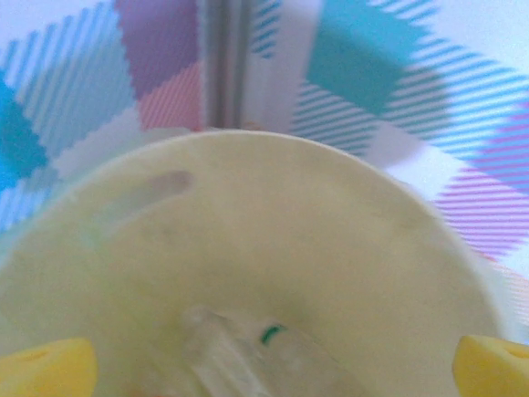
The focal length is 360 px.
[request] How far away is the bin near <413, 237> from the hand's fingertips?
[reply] I estimate 17 cm.
